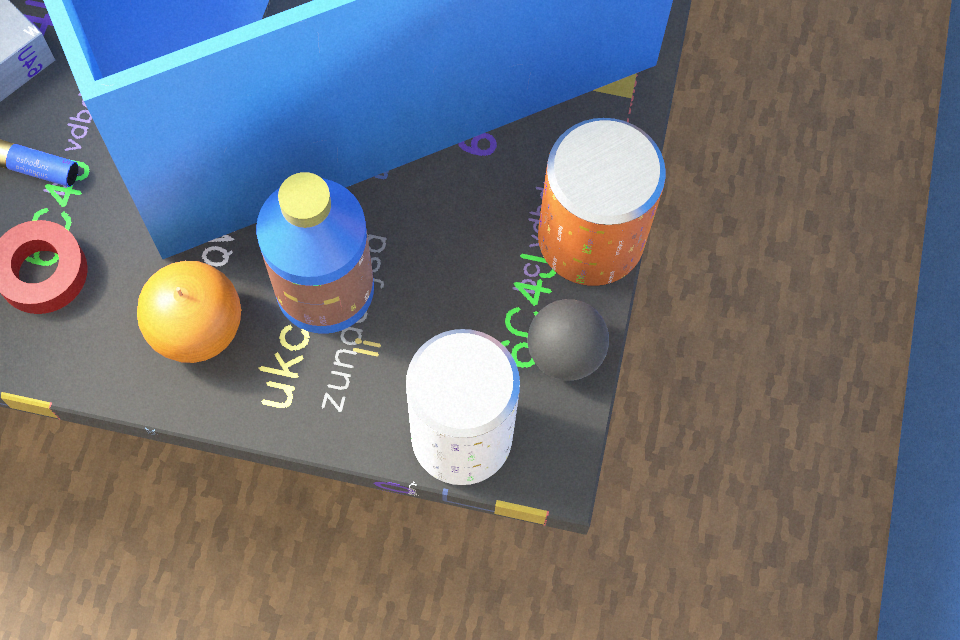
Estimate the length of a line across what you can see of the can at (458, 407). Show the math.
Actual span ≈ 6.2 cm
Edges: (408, 407), (516, 407)
Span in the image = 516 - 408 = 108 px
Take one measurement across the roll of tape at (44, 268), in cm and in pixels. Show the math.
Actual span ≈ 6.3 cm
Edges: (44, 221), (44, 313)
Span in the image = 313 - 221 = 92 px
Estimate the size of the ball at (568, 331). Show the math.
Actual span ≈ 5.2 cm
Edges: (568, 299), (568, 380)
Span in the image = 380 - 299 = 81 px
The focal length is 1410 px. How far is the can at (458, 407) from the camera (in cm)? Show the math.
Distance from the camera = focal length · actual span / span in the image = 1410 · 6.2 / 108 = 80.9 cm
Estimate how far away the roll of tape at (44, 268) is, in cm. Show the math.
Distance from the camera = focal length · actual span / span in the image = 1410 · 6.3 / 92 = 96.6 cm
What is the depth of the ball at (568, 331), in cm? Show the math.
Distance from the camera = focal length · actual span / span in the image = 1410 · 5.2 / 81 = 90.5 cm
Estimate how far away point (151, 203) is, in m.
0.893
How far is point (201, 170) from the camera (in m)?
0.883
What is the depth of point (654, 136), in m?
1.008
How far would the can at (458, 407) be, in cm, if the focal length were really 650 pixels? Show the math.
Distance from the camera = focal length · actual span / span in the image = 650 · 6.2 / 108 = 37.3 cm
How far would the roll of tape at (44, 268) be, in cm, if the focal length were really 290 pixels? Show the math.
Distance from the camera = focal length · actual span / span in the image = 290 · 6.3 / 92 = 19.9 cm
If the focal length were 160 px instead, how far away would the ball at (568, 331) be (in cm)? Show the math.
Distance from the camera = focal length · actual span / span in the image = 160 · 5.2 / 81 = 10.3 cm
